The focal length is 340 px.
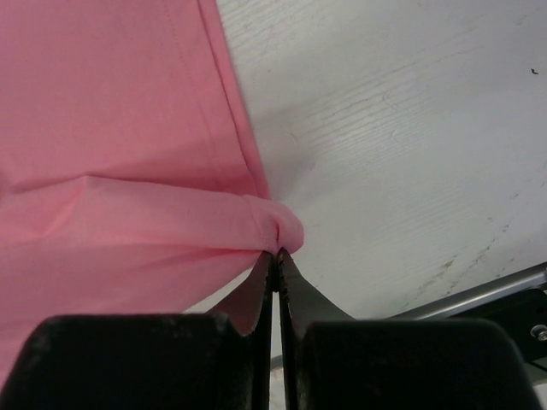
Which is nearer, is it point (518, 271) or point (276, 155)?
point (276, 155)

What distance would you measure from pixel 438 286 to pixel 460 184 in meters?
0.085

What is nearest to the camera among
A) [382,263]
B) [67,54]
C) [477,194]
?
[67,54]

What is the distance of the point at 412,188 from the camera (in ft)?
0.744

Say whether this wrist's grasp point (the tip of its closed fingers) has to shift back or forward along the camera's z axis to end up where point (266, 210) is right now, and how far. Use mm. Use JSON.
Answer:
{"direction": "forward", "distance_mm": 39}

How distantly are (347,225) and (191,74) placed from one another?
0.463 feet

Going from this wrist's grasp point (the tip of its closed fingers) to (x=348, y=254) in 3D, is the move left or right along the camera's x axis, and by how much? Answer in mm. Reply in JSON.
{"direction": "right", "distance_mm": 52}

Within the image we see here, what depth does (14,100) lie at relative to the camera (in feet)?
0.657

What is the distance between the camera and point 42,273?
0.791ft

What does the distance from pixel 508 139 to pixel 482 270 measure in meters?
0.101

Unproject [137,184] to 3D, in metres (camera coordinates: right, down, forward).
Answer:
(-0.093, -0.017, 0.218)

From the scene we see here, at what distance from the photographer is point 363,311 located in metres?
0.272

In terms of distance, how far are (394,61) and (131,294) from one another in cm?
23.3

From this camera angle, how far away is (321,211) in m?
0.233

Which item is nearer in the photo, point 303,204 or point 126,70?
point 126,70

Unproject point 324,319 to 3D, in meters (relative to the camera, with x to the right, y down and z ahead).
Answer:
(0.010, 0.025, 0.078)

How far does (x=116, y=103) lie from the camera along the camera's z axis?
7.93 inches

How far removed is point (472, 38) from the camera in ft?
0.618

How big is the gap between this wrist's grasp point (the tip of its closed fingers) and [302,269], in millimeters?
109

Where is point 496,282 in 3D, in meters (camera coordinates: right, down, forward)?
(0.169, 0.056, 0.260)

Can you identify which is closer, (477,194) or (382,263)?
(477,194)

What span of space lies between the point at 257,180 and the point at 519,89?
6.66 inches

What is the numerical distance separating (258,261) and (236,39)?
12.9 cm

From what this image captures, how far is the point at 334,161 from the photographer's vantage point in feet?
0.715

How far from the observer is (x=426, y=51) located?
0.626 ft

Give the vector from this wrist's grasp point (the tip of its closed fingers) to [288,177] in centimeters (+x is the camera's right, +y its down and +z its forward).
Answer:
(0.7, -4.0, 7.3)

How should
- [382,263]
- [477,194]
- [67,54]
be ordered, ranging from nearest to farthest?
1. [67,54]
2. [477,194]
3. [382,263]
